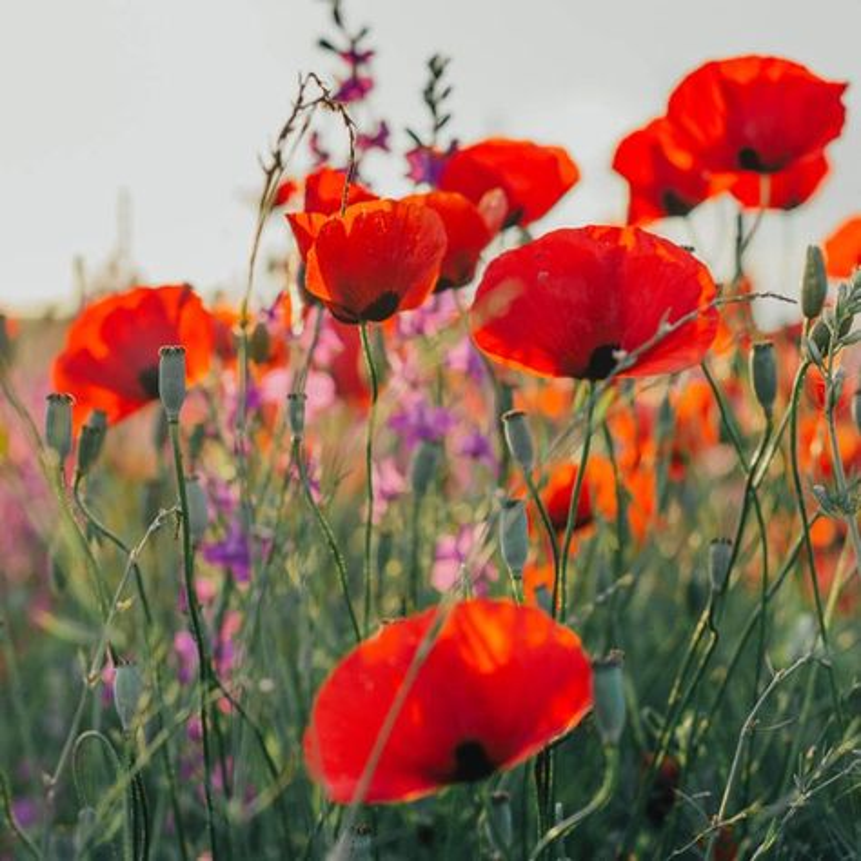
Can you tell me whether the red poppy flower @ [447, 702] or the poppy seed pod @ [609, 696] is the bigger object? the red poppy flower
